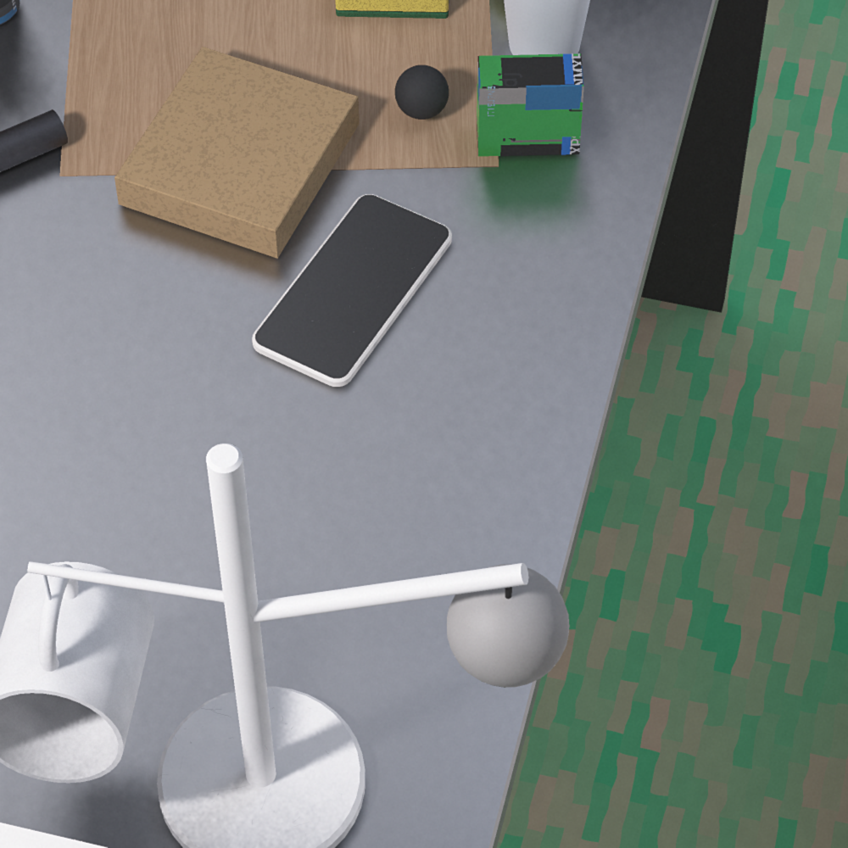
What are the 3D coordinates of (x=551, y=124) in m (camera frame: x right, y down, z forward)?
(0.091, -0.215, 1.843)

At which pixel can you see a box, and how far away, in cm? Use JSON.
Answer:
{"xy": [238, 152], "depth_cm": 183.2}

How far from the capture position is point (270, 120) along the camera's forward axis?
184.9 centimetres

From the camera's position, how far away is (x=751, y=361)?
114.17 inches

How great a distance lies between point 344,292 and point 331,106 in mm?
155

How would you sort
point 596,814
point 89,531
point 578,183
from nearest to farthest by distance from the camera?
1. point 89,531
2. point 578,183
3. point 596,814

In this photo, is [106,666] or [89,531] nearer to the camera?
[106,666]

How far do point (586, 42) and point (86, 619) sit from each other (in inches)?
27.49

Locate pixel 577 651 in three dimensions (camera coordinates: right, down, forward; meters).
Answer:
(0.160, 0.237, 2.679)

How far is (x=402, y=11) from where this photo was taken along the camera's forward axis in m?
1.948

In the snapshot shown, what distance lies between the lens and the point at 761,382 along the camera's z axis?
2.882 metres

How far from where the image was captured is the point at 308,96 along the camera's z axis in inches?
73.36

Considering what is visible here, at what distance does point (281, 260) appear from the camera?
5.952 ft

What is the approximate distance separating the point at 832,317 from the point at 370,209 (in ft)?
3.989

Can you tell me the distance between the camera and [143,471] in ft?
5.606

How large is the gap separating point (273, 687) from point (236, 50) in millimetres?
559

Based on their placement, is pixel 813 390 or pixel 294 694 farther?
pixel 813 390

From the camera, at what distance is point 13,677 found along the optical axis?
1.430m
